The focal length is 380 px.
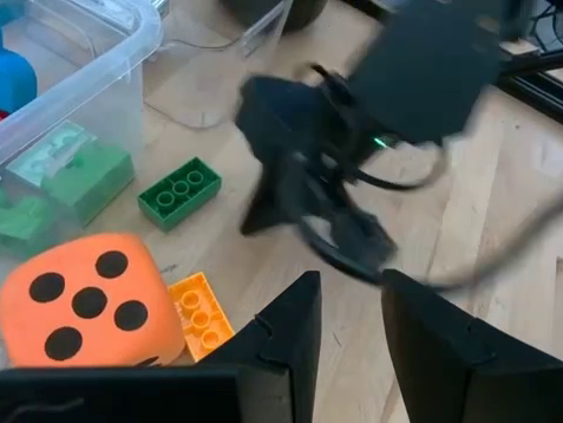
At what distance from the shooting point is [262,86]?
23.6 cm

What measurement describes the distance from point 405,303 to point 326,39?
0.500 m

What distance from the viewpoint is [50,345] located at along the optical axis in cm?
19.8

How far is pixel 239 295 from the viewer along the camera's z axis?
1.027 ft

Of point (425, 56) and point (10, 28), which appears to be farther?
point (10, 28)

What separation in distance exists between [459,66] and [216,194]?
9.53 inches

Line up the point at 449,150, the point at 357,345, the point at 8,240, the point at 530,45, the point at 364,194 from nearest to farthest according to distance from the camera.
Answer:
1. the point at 8,240
2. the point at 357,345
3. the point at 364,194
4. the point at 449,150
5. the point at 530,45

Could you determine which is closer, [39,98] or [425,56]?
[425,56]

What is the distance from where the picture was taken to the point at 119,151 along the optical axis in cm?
32.2

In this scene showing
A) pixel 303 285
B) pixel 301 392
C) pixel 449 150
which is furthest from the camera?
pixel 449 150

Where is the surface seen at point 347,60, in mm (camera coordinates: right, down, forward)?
(87, -197, 497)

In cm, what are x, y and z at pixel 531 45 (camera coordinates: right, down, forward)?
(42.9, -28.5, 61.8)

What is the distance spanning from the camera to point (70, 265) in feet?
0.724

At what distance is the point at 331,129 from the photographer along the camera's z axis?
0.228 meters

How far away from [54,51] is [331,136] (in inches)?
12.91

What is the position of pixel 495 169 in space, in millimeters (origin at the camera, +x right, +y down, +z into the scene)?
(266, -52, 455)

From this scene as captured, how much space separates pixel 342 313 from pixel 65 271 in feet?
0.679

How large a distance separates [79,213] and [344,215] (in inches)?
7.95

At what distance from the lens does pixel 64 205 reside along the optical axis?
11.36 inches

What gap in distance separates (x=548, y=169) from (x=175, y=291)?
1.596ft

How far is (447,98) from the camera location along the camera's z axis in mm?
166

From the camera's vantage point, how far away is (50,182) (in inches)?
11.67
